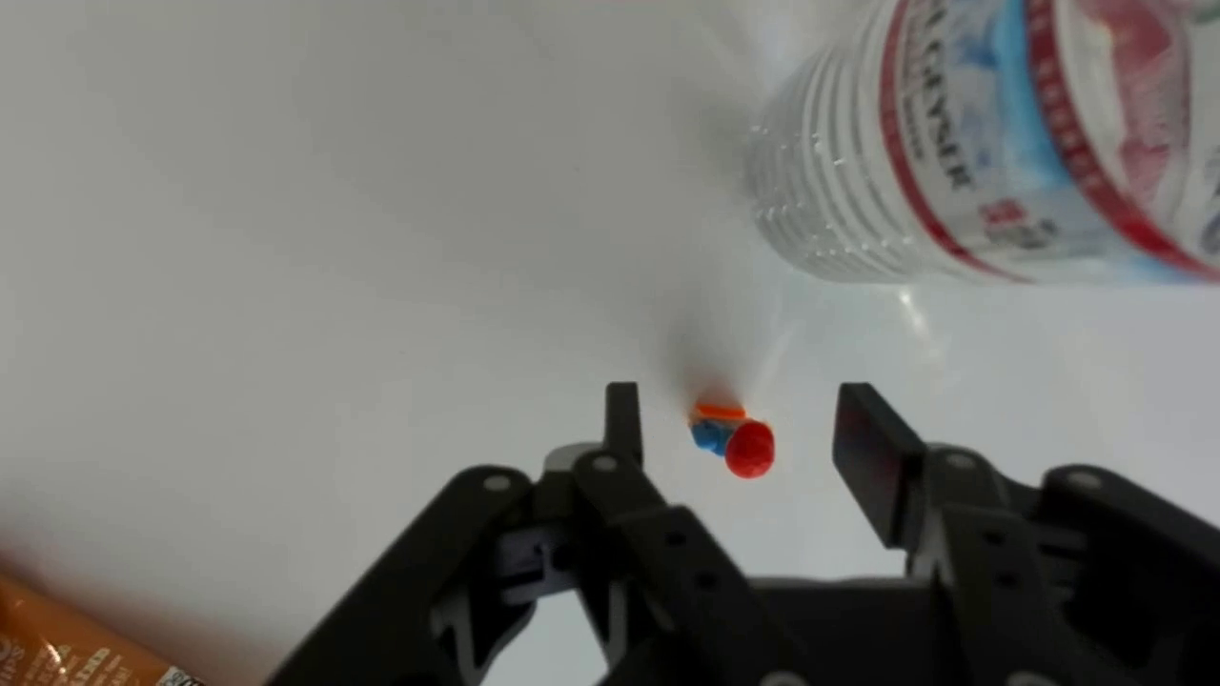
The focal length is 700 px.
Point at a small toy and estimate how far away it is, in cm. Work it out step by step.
Position in the image: (730, 434)
Opposite edges: (719, 455), (748, 414)
Span in pixels = √((748 - 719)² + (455 - 414)²) = 50 px
True span ≈ 1.3 cm
Depth = focal length × true span / span in pixels = 700 × 1.3 / 50 = 18.2 cm
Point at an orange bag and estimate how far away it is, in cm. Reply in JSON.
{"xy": [61, 651], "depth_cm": 19.5}
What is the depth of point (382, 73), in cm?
19.6
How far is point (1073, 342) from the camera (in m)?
0.216
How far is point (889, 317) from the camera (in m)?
0.213
